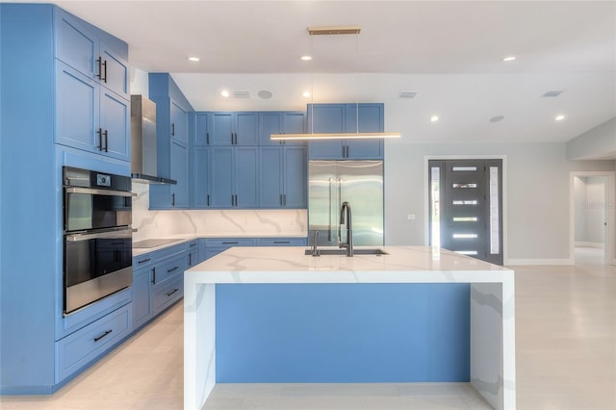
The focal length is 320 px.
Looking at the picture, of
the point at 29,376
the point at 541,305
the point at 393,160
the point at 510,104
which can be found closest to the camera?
the point at 29,376

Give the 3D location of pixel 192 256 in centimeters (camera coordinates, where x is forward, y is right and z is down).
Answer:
(453, -165, 73)

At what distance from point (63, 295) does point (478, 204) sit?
23.1 ft

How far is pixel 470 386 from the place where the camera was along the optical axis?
7.33ft

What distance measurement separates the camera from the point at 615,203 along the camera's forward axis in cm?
666

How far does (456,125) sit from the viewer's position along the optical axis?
19.6ft

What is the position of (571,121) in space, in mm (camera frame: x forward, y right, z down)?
(5922, 4910, -1553)

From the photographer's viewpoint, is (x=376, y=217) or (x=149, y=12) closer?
(x=149, y=12)

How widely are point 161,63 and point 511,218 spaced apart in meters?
6.97

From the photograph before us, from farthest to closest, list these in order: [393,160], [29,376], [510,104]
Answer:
1. [393,160]
2. [510,104]
3. [29,376]

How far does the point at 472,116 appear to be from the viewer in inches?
224

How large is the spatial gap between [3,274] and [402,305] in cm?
281

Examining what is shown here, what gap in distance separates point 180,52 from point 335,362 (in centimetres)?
313

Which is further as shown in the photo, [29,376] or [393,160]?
[393,160]

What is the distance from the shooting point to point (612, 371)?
2.48 metres

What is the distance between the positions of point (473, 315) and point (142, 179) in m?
3.40

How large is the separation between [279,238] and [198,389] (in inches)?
113

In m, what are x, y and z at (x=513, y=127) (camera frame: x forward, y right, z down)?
(6.08, 3.94, -1.48)

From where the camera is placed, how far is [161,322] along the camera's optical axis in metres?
3.59

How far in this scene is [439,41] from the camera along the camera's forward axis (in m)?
2.87

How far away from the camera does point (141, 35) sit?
279cm

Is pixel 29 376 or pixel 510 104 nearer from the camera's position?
pixel 29 376

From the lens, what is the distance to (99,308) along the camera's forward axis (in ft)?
8.54
